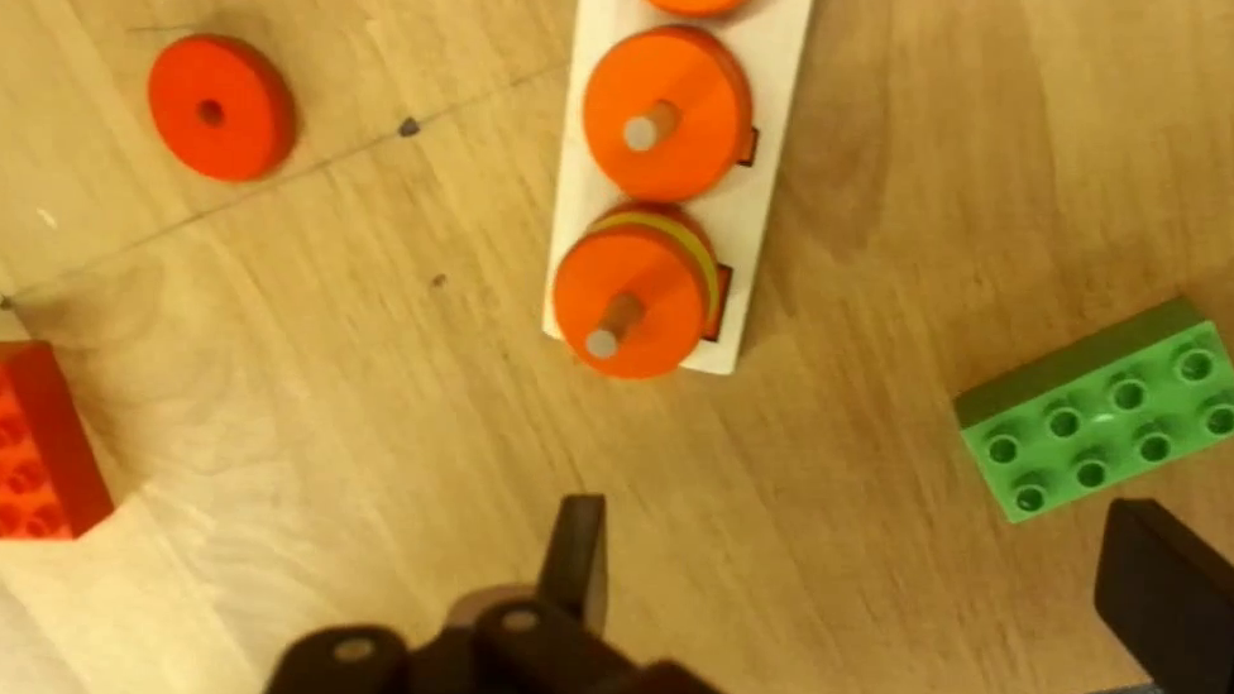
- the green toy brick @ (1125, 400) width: 1.4 in
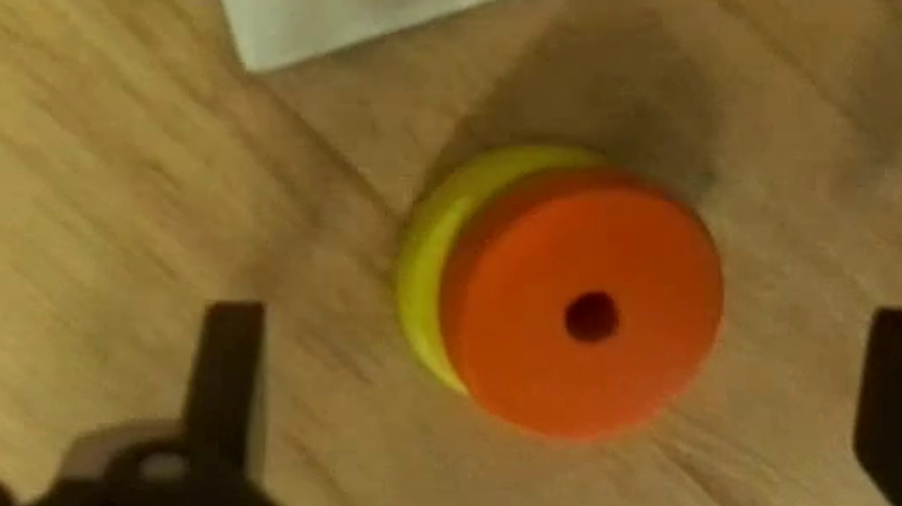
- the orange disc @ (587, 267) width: 1.4 in
